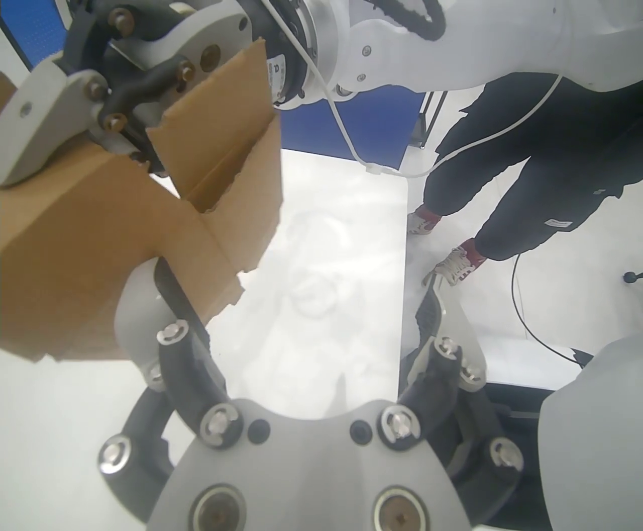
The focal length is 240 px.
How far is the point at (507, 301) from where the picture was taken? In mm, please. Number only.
1085
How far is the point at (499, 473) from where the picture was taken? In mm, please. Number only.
57
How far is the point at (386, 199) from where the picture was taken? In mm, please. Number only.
463
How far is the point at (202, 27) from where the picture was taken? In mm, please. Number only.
84
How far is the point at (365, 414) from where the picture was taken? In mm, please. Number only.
61
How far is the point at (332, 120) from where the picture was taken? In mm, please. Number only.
584
